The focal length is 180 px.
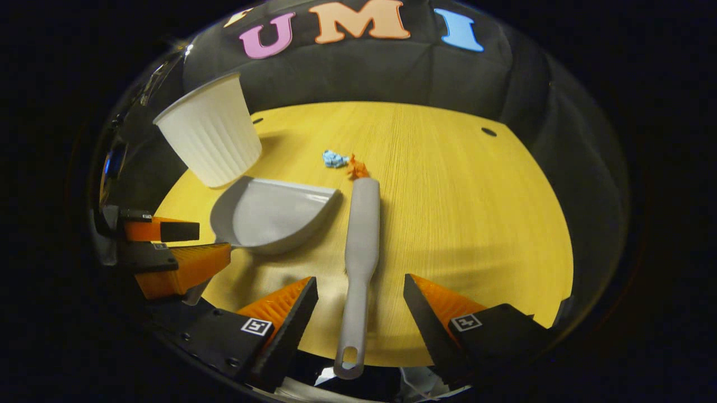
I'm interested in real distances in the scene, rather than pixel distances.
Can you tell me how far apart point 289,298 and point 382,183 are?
20.4 cm

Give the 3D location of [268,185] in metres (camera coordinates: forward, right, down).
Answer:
(0.274, -0.141, -0.062)

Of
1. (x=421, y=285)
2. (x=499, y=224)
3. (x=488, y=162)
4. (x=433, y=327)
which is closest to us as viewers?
(x=433, y=327)

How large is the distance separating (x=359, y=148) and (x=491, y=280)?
0.306 meters

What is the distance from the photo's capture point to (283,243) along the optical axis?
0.192 m

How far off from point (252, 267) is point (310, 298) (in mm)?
122

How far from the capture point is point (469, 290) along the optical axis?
0.159 metres

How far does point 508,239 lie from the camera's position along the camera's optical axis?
7.25 inches

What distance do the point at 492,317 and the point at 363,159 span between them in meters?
0.288

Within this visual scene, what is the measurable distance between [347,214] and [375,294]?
0.380ft

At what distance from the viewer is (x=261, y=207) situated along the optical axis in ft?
0.832

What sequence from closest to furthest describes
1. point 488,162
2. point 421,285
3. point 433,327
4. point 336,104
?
point 433,327
point 421,285
point 488,162
point 336,104

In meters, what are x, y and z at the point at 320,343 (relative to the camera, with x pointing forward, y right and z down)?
(0.144, -0.034, 0.144)

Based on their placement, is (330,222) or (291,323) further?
(330,222)

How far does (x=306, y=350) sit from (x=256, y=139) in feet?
1.404

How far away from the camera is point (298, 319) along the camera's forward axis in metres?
0.094

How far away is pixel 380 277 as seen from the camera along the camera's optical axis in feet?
0.597

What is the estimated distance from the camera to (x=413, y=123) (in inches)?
14.02

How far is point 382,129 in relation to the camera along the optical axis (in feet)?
1.131

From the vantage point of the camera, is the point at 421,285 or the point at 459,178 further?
the point at 459,178

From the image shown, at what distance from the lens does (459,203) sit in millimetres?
222

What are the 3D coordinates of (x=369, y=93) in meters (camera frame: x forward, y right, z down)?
(0.511, 0.053, -0.506)

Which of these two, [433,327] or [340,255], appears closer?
[433,327]
